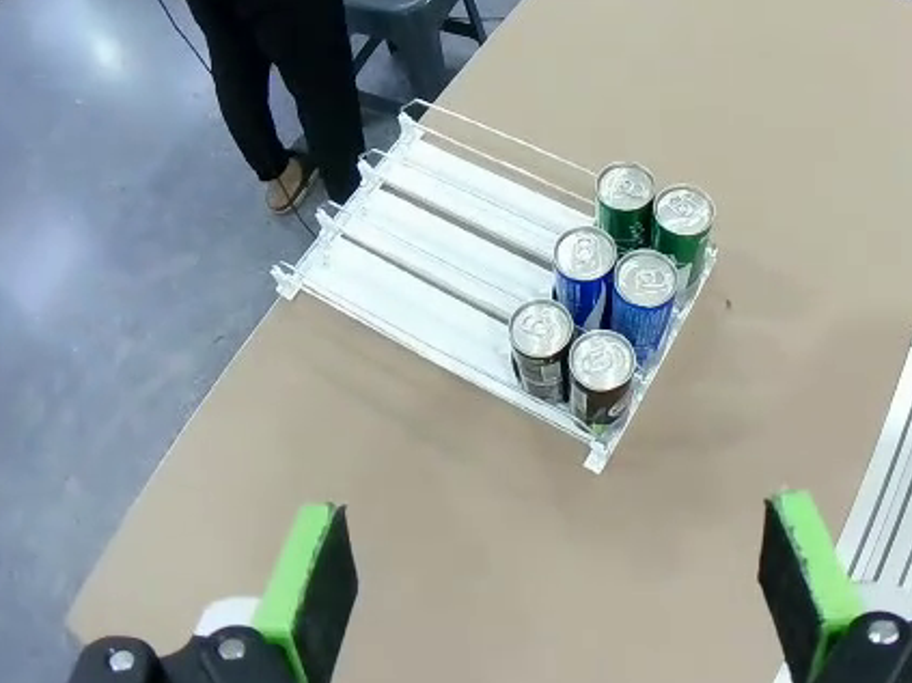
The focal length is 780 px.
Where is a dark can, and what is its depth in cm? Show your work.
Position in the image: (587, 255)
Endpoints: (555, 277), (611, 277)
Apparent size = 611 - 555 = 56 px
True size ≈ 4.5 cm
Distance from the camera = focal length * true size / apparent size = 780 * 4.5 / 56 = 62.7 cm
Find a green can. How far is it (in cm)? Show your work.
Position in the image: (626, 184)
Endpoints: (598, 207), (652, 207)
Apparent size = 652 - 598 = 54 px
True size ≈ 4.5 cm
Distance from the camera = focal length * true size / apparent size = 780 * 4.5 / 54 = 65.0 cm
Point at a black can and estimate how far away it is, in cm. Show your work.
Position in the image: (540, 328)
Endpoints: (512, 351), (568, 351)
Apparent size = 568 - 512 = 56 px
True size ≈ 4.4 cm
Distance from the camera = focal length * true size / apparent size = 780 * 4.4 / 56 = 61.3 cm
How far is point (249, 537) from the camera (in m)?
0.653
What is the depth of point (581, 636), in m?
0.609
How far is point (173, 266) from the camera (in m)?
1.855
